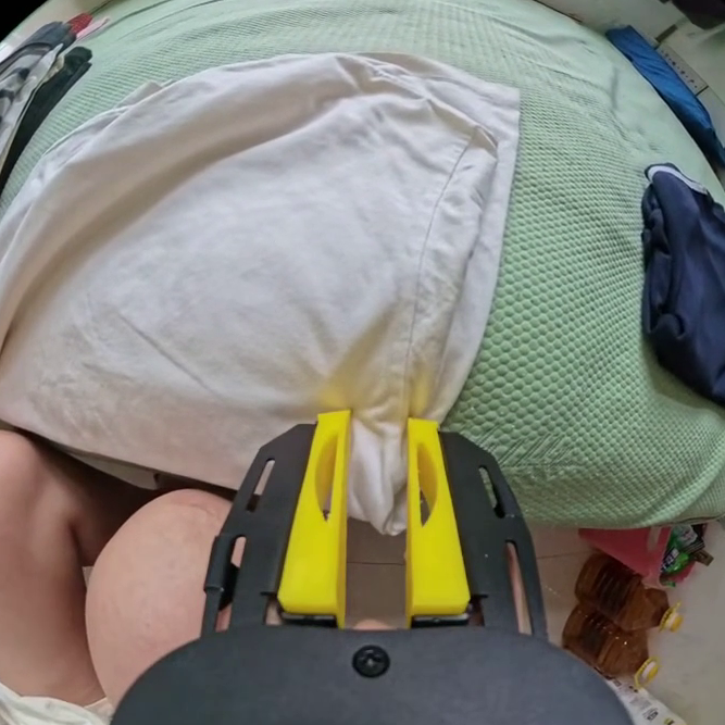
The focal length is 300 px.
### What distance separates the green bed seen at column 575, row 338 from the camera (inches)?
6.4 inches

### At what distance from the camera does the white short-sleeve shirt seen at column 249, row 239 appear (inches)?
6.0 inches

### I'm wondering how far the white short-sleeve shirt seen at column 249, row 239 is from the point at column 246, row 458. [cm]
11.6 centimetres

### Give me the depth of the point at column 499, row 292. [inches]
6.3 inches

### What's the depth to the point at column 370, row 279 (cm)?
14.8 centimetres

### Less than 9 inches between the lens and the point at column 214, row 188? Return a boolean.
true

